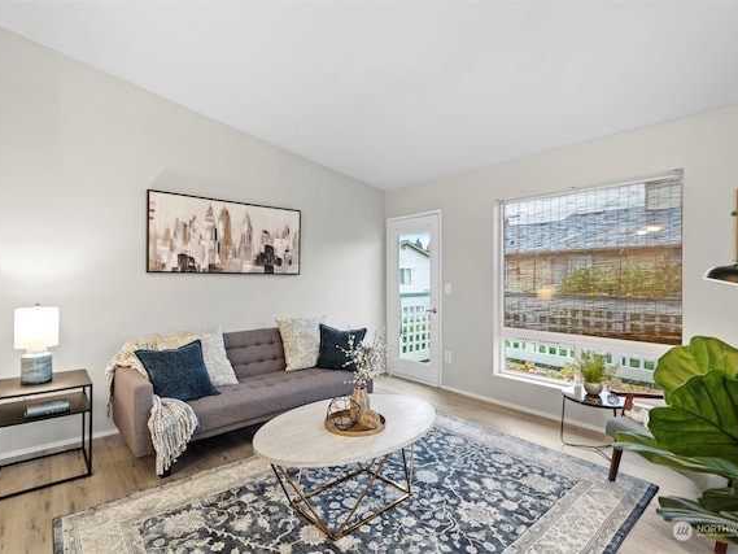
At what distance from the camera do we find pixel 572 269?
3545mm

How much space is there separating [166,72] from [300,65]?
1.10 meters

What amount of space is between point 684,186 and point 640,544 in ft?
7.83

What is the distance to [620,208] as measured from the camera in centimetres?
327

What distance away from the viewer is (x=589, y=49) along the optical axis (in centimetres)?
228

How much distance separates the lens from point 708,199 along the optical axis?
9.10ft

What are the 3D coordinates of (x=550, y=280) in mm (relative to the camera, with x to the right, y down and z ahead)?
(1694, 37, 3674)

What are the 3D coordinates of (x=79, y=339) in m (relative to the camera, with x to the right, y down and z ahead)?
(-2.24, 0.48, 2.88)

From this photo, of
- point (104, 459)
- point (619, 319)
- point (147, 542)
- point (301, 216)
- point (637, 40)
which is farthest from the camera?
point (301, 216)

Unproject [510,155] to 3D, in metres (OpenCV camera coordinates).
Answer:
(1.34, -1.16, 3.72)

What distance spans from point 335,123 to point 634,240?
8.85 ft

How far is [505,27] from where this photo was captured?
2197mm

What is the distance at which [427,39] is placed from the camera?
234 centimetres

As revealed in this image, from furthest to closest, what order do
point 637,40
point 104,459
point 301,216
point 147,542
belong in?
point 301,216
point 104,459
point 637,40
point 147,542

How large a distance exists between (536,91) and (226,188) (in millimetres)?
2747

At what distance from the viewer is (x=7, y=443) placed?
8.57 feet

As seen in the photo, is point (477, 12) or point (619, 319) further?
point (619, 319)

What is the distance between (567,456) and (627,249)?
67.2 inches

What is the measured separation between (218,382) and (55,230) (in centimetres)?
167

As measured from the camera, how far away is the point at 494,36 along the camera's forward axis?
2.27 meters

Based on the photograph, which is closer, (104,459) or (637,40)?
(637,40)

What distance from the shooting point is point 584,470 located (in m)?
2.58
